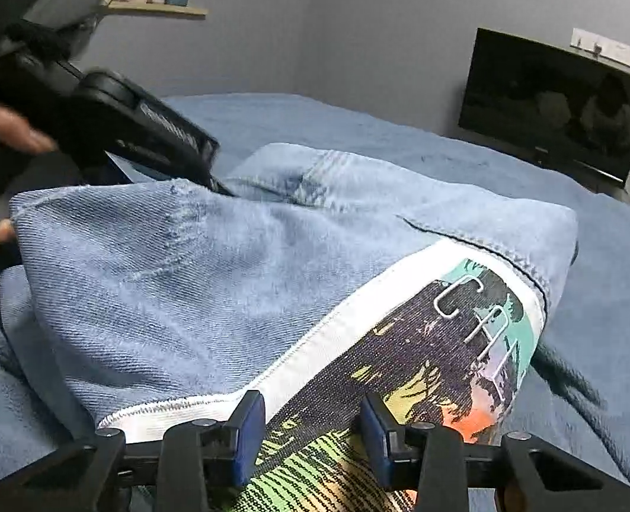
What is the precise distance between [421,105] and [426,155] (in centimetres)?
162.8

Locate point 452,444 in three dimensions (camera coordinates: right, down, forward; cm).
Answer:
(2.9, 3.9, 8.3)

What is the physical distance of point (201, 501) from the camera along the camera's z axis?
2.43 inches

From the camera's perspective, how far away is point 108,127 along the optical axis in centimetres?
22.0

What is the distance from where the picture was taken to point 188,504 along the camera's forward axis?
0.060 meters

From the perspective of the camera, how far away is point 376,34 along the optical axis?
233.3 cm

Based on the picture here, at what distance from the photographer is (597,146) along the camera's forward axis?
1.675 m

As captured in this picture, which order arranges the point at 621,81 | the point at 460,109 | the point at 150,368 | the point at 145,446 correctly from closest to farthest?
the point at 145,446 < the point at 150,368 < the point at 621,81 < the point at 460,109

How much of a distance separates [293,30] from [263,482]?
2.857 metres

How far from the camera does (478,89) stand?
6.425 ft

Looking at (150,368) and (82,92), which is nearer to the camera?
(150,368)

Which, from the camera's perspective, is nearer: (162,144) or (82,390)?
(82,390)

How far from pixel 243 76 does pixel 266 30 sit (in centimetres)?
33.6

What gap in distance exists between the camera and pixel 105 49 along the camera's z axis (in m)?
1.838

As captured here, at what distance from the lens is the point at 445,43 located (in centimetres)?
210.3

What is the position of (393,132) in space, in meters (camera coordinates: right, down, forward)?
(0.180, -0.285, 0.978)

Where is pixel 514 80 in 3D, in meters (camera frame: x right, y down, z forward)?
(0.942, -0.854, 1.835)

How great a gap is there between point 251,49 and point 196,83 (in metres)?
0.413

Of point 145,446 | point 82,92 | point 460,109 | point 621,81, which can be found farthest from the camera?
point 460,109

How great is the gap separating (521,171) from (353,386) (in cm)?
87.2

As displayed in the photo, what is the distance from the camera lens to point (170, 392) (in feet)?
0.413

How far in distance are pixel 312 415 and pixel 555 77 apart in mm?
2134

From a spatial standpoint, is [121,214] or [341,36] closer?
[121,214]
